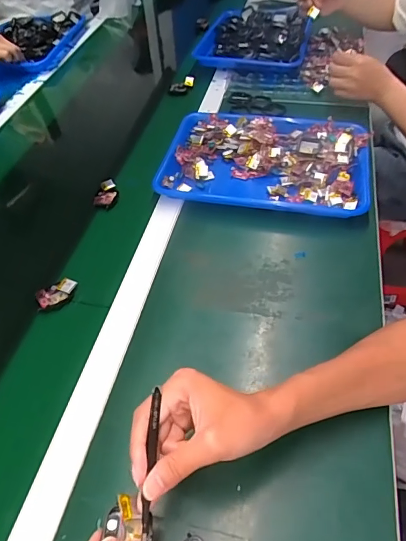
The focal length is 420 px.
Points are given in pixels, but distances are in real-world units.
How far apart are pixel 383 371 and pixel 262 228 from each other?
1.003 feet

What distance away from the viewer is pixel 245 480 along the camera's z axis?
0.403 m

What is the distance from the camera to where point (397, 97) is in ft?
2.712

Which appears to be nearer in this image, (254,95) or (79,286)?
(79,286)

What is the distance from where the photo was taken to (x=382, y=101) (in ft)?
2.724

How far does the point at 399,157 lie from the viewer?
38.50 inches

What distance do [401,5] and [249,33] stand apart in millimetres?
343

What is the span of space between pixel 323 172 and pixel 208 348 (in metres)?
0.357

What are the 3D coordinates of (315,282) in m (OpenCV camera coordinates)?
(0.148, 0.016, 0.557)

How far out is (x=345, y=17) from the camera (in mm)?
1012

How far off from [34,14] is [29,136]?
36.7cm

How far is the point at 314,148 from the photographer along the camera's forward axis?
73.0cm

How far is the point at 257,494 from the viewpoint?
39.6 cm

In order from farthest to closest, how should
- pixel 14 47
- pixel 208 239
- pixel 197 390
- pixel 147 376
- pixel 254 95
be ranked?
pixel 14 47 → pixel 254 95 → pixel 208 239 → pixel 147 376 → pixel 197 390

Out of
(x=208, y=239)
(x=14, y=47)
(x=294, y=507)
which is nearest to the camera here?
(x=294, y=507)

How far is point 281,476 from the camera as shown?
0.403 metres

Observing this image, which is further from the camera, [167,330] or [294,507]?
[167,330]

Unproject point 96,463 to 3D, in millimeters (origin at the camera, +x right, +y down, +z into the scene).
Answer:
(-105, 192, 420)

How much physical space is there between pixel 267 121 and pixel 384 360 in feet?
1.704

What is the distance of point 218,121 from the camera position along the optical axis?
785mm

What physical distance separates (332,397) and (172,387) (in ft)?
0.507

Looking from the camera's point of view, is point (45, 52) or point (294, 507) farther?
point (45, 52)

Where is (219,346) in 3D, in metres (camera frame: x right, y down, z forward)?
(0.020, 0.091, 0.503)
